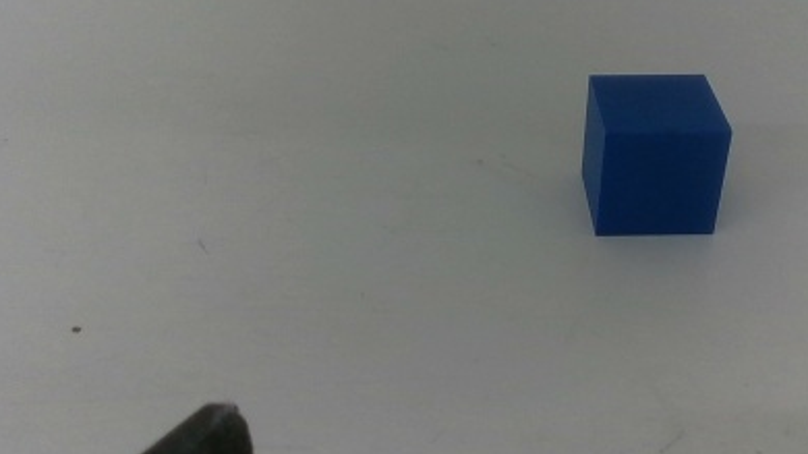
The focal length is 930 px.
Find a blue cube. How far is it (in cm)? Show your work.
Location: (657, 156)
Edges: (656, 75), (656, 235)
Apparent size = 235 - 75 = 160 px
Actual size ≈ 6.9 cm
Distance from the camera = focal length × actual size / apparent size = 930 × 6.9 / 160 = 40.1 cm
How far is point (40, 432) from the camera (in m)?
0.306
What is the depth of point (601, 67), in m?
0.532
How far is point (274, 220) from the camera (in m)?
0.404
